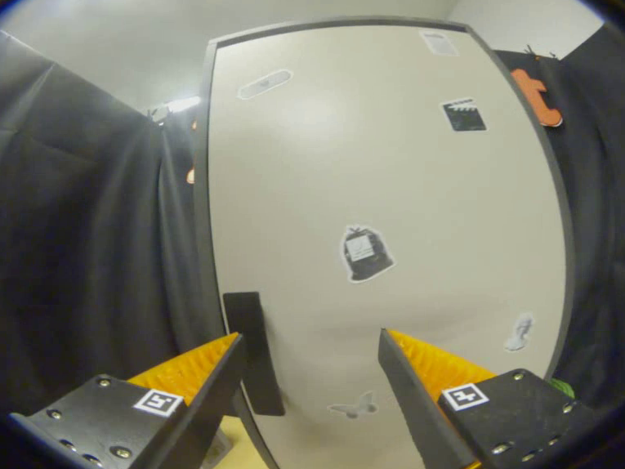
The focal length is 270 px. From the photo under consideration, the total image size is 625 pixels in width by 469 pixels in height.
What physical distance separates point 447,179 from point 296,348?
0.709 feet

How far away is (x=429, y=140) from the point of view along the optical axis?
21.6cm

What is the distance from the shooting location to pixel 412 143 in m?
0.218

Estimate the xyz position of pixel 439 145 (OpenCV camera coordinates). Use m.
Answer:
(0.117, -0.093, 0.214)

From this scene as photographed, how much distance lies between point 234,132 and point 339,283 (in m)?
0.194

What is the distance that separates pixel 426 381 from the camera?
0.095 meters

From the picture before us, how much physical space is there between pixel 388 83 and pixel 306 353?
0.308m

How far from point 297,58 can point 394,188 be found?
0.207 meters

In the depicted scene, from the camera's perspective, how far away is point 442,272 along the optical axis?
0.206 meters

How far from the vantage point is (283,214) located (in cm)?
22.7

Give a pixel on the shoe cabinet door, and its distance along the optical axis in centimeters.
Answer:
(389, 195), 21.7 centimeters

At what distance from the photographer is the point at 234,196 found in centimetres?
23.5

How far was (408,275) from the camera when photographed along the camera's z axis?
0.209 metres

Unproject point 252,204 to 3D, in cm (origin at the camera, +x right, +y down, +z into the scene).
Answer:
(-5.3, -3.0, 23.2)

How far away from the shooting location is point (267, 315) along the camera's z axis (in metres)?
0.219
